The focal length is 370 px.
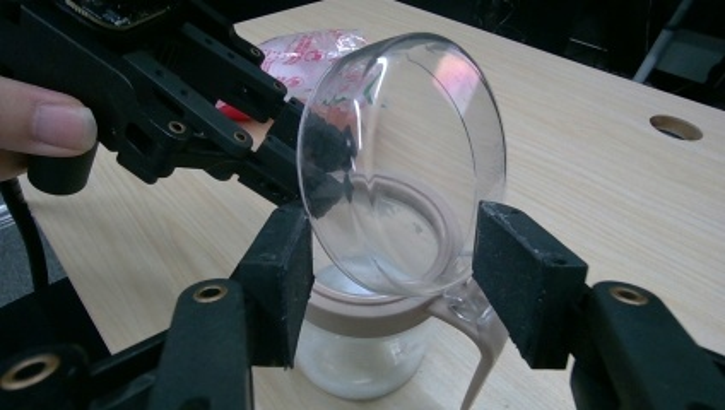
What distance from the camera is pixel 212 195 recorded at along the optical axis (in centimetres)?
29.6

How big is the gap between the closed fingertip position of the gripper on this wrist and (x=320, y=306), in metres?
0.046

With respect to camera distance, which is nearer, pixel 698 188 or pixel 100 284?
pixel 100 284

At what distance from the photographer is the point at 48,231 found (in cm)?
26.5

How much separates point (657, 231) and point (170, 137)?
13.44 inches

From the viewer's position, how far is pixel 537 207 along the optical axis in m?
0.301

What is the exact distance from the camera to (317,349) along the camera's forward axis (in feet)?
0.656

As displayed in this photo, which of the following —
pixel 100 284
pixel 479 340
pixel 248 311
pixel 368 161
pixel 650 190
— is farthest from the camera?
pixel 650 190

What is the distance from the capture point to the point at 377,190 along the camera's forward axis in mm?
91

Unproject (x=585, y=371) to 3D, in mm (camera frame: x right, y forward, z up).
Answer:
(39, 65, -29)

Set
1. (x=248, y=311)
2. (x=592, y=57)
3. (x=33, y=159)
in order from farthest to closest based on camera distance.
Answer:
(x=592, y=57) > (x=33, y=159) > (x=248, y=311)

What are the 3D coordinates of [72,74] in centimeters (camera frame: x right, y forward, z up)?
(-9.6, 12.2, 4.3)

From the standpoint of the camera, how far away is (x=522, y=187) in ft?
1.045

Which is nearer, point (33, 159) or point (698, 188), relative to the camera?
point (33, 159)

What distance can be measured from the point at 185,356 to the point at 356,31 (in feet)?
1.148

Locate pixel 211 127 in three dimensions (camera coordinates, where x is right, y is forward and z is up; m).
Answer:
(-0.052, 0.129, 0.027)

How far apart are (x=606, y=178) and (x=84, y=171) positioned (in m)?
0.388

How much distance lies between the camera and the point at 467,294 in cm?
12.3

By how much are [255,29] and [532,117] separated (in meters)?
0.402

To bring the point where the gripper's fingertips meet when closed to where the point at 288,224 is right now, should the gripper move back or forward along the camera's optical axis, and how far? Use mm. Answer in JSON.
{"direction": "back", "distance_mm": 30}

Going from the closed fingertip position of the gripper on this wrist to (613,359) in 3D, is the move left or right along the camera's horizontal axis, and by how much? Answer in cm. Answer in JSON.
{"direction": "right", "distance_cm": 2.8}

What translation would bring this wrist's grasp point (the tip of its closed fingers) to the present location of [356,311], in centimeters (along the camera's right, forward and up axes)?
(-1.1, 2.4, -3.3)

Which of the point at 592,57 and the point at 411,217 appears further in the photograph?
the point at 592,57

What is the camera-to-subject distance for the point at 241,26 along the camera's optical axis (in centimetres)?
54.6

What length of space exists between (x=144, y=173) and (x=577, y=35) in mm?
2357

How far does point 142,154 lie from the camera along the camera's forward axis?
0.128 metres

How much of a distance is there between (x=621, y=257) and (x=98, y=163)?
1.402ft
